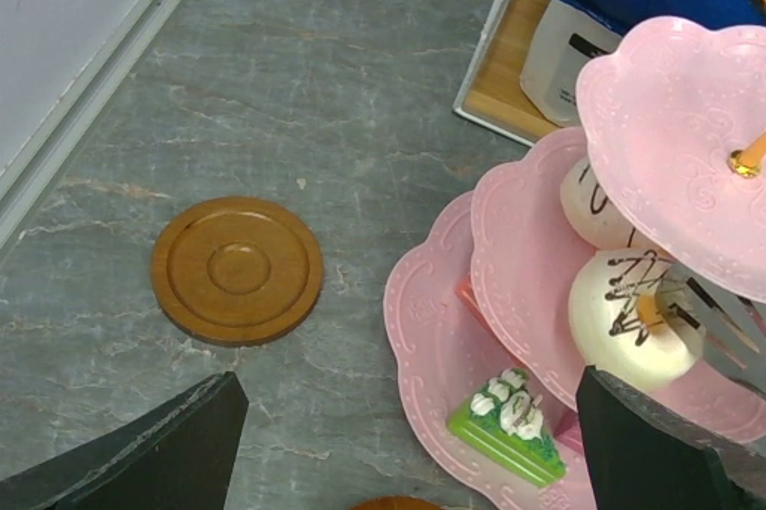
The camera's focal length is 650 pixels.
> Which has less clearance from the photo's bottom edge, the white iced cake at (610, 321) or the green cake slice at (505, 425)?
The green cake slice
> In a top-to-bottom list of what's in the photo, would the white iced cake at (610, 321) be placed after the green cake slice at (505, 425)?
No
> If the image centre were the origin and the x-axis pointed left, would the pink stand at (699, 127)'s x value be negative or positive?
Negative
